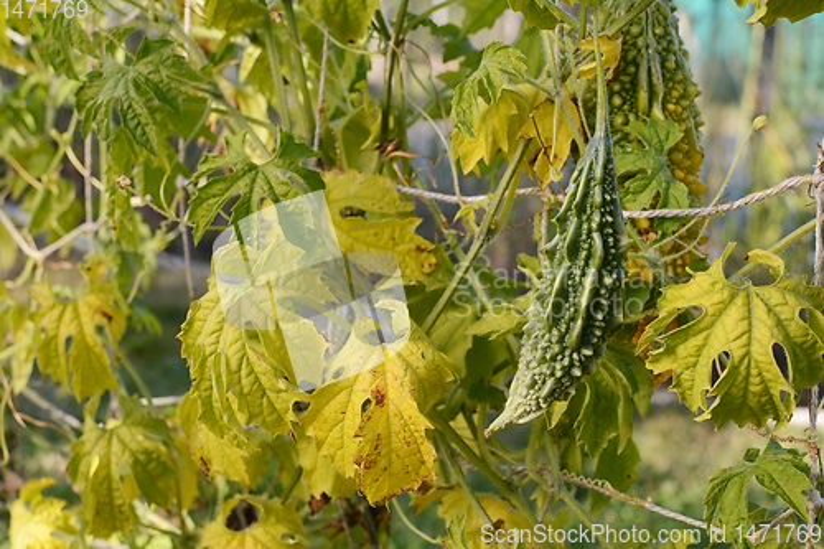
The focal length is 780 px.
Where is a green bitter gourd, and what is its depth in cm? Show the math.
Location: (574, 284)
Endpoints: (534, 416), (597, 53)
Size in the image = sqrt((597 - 534)**2 + (416 - 53)**2) = 368 px
Actual size ~ 17.2 cm
Depth = focal length * actual size / size in the image = 780 * 17.2 / 368 = 36.5 cm
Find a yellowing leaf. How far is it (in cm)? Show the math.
Location: (383, 421)
Endpoints: (350, 475), (426, 340)
Size in the image = sqrt((426 - 350)**2 + (475 - 340)**2) = 155 px
Actual size ~ 8.5 cm
Depth = focal length * actual size / size in the image = 780 * 8.5 / 155 = 42.8 cm
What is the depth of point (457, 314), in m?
0.523
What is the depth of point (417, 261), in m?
0.469
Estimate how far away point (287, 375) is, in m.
0.442
